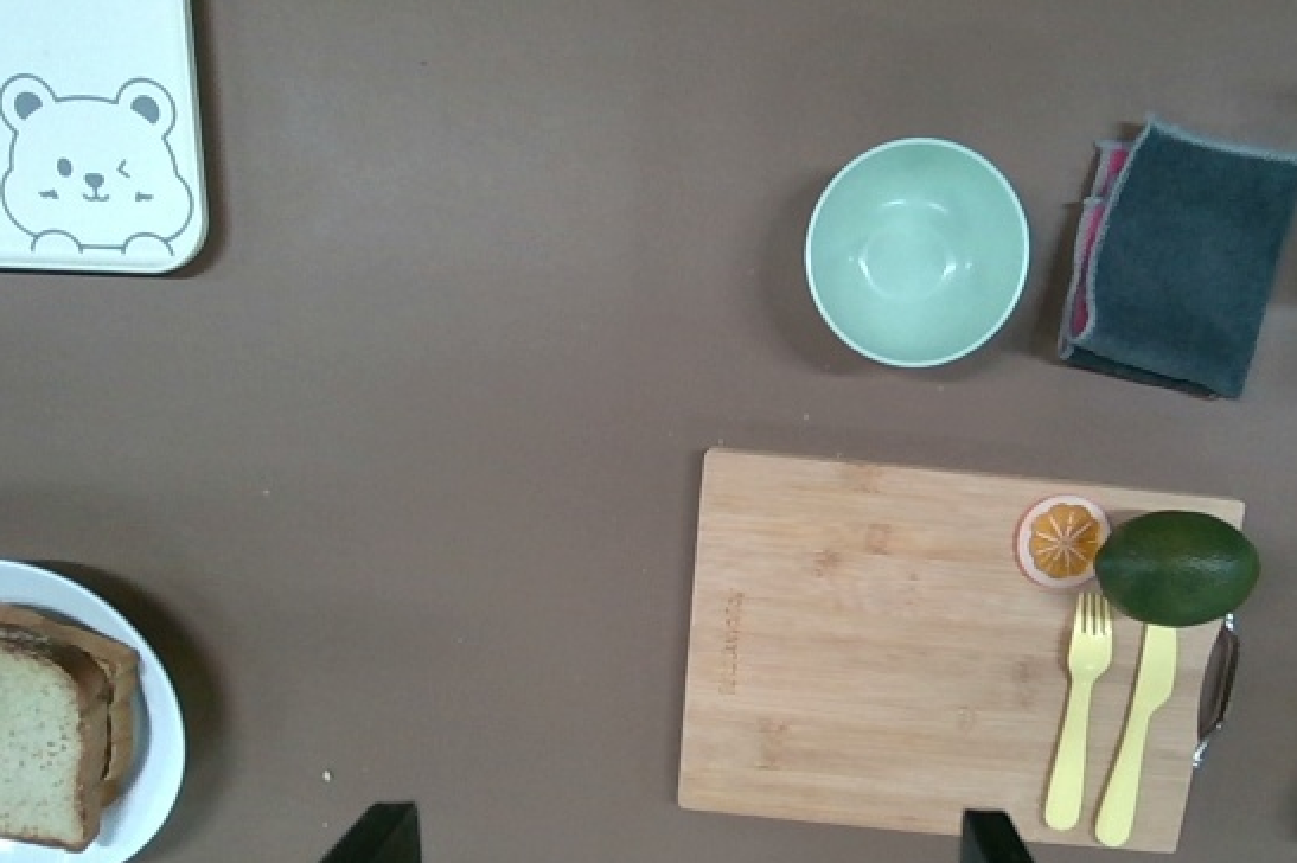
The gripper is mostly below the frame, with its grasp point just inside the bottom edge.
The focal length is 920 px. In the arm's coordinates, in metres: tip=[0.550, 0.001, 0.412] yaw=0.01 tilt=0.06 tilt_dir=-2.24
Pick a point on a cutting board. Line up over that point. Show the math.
Cutting board: pixel (878, 681)
Spot straight below the gripper: (761, 487)
Gap right in the picture ~ 0.073 m
Gap up in the picture ~ -0.124 m
Picture right, in the arm's axes = (cos(yaw), sin(yaw)) = (cos(0.01), sin(0.01)) = (1.000, 0.010)
Picture up, in the arm's axes = (-sin(yaw), cos(yaw)) = (-0.010, 1.000)
Move = gap right * picture right + gap up * picture up = 0.073 * (1.000, 0.010) + (-0.124) * (-0.010, 1.000) = (0.074, -0.123) m
Goal = tip + move = (0.550, 0.001) + (0.074, -0.123) = (0.624, -0.122) m
Length of the move = sqrt(0.074**2 + (-0.123)**2) = 0.144 m
Lined up before the move (within 0.02 m)? 0.144 >= 0.02, so no
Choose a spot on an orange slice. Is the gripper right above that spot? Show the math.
Orange slice: pixel (1063, 534)
Spot straight below the gripper: (761, 487)
Gap right in the picture ~ 0.182 m
Gap up in the picture ~ -0.029 m
Picture right, in the arm's axes = (cos(yaw), sin(yaw)) = (cos(0.01), sin(0.01)) = (1.000, 0.010)
Picture up, in the arm's axes = (-sin(yaw), cos(yaw)) = (-0.010, 1.000)
Move = gap right * picture right + gap up * picture up = 0.182 * (1.000, 0.010) + (-0.029) * (-0.010, 1.000) = (0.182, -0.027) m
Goal = tip + move = (0.550, 0.001) + (0.182, -0.027) = (0.732, -0.026) m
Length of the move = sqrt(0.182**2 + (-0.027)**2) = 0.184 m
Lined up (within 0.02 m)? 0.184 >= 0.02, so no
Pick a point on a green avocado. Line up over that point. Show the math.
Green avocado: pixel (1172, 565)
Spot straight below the gripper: (761, 487)
Gap right in the picture ~ 0.226 m
Gap up in the picture ~ -0.034 m
Picture right, in the arm's axes = (cos(yaw), sin(yaw)) = (cos(0.01), sin(0.01)) = (1.000, 0.010)
Picture up, in the arm's axes = (-sin(yaw), cos(yaw)) = (-0.010, 1.000)
Move = gap right * picture right + gap up * picture up = 0.226 * (1.000, 0.010) + (-0.034) * (-0.010, 1.000) = (0.226, -0.032) m
Goal = tip + move = (0.550, 0.001) + (0.226, -0.032) = (0.776, -0.031) m
Length of the move = sqrt(0.226**2 + (-0.032)**2) = 0.228 m
Lined up before the move (within 0.02 m)? 0.228 >= 0.02, so no
